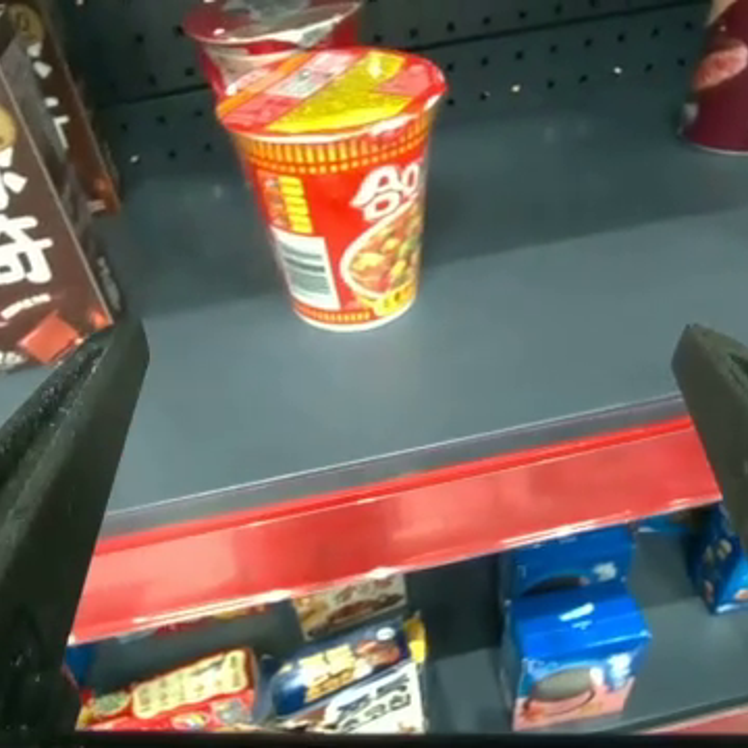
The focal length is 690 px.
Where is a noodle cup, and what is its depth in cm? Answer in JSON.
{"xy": [327, 115], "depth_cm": 26.3}
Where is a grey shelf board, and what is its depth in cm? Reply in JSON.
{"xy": [613, 235], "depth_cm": 37.5}
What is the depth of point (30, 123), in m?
0.266
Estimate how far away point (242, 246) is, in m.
0.397
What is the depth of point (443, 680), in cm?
60.9
